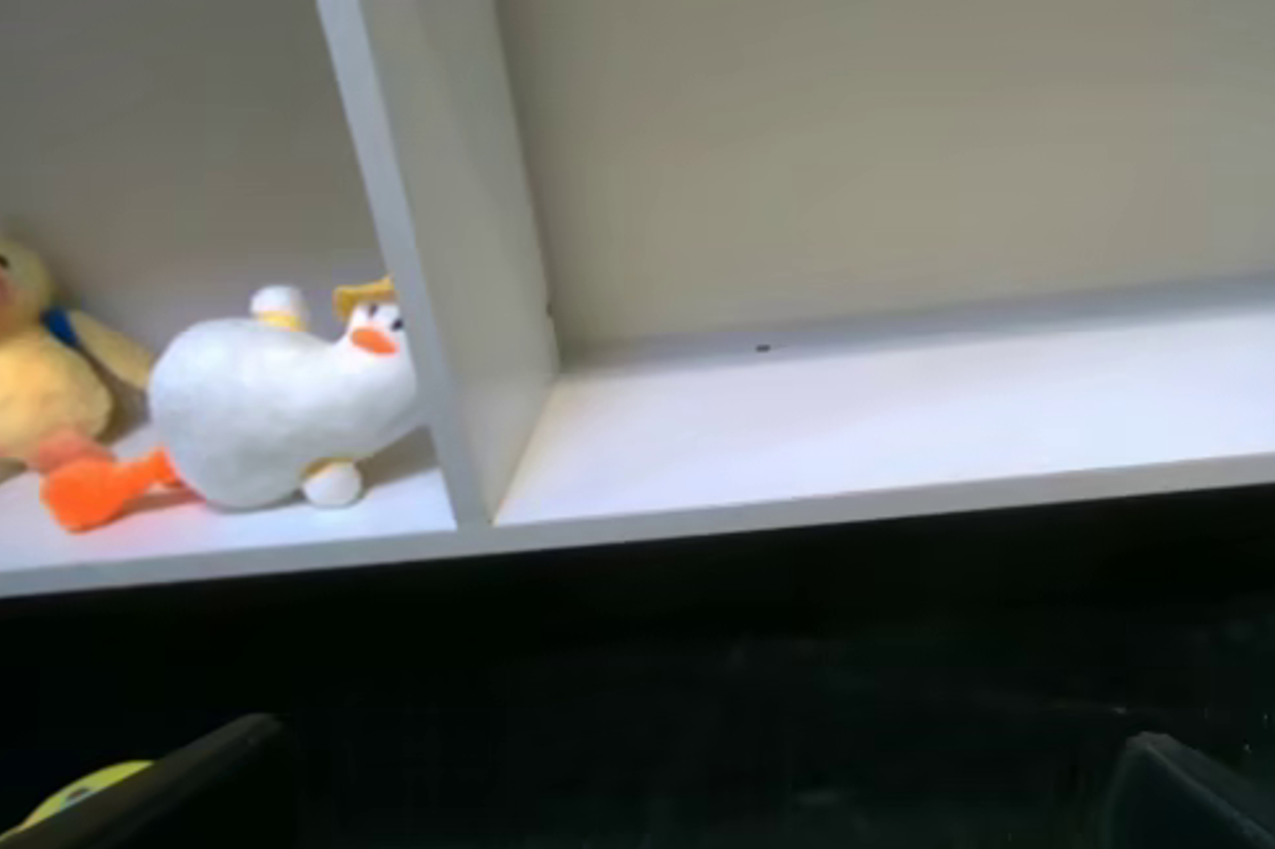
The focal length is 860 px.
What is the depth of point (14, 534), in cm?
36.1
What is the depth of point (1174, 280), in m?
0.469
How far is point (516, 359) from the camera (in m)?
0.373
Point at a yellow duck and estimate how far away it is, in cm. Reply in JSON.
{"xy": [9, 372], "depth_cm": 39.5}
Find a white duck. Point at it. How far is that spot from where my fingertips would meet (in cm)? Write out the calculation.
Where the fingertips would meet: pixel (706, 738), depth ~ 9.9 cm
White duck: pixel (280, 406), depth ~ 32.5 cm
Forward = object depth - fingertip depth = 32.5 - 9.9 = 22.6 cm
Right of the fingertips ~ -16.1 cm
Down from the fingertips ~ -5.7 cm
Distance = sqrt(forward**2 + right**2 + down**2) = sqrt(22.6**2 + (-16.1)**2 + (-5.7)**2) = 28.3 cm
